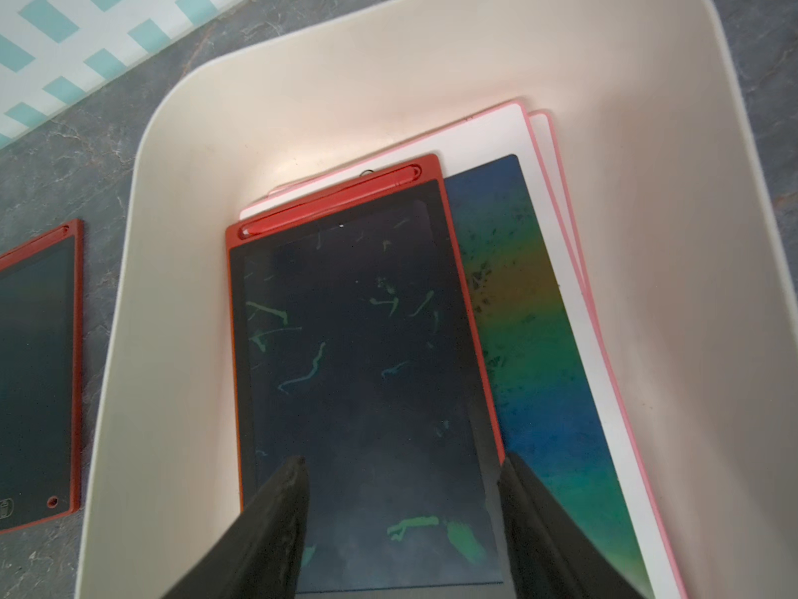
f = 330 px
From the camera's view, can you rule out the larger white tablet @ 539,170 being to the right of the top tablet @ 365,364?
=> no
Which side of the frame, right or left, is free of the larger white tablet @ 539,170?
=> left
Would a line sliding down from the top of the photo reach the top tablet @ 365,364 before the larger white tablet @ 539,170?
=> no
